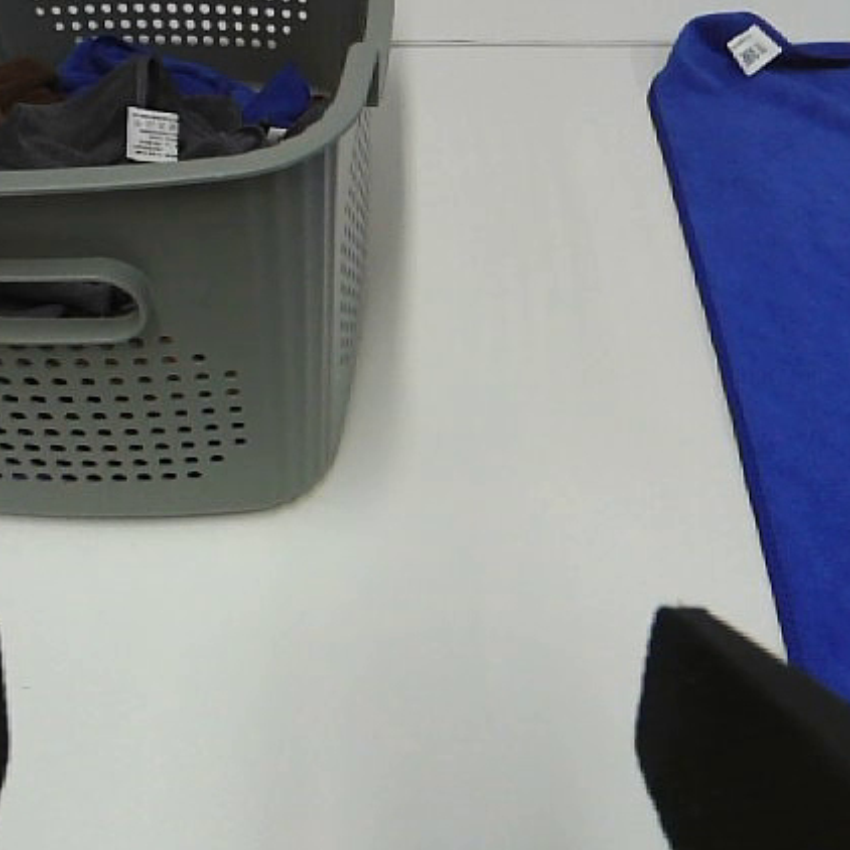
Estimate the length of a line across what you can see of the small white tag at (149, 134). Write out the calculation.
Real span ~ 2.5 cm
Opposite edges: (127, 134), (178, 134)
Span in the image = 178 - 127 = 51 px
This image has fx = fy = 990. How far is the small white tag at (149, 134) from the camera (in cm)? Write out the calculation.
Distance = focal length * real span / span in the image = 990 * 2.5 / 51 = 48.5 cm
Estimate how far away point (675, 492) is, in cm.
44.0
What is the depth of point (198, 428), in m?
0.380
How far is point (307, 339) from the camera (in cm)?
35.7
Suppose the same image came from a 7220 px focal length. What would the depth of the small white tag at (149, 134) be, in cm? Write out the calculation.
Distance = focal length * real span / span in the image = 7220 * 2.5 / 51 = 353.9 cm
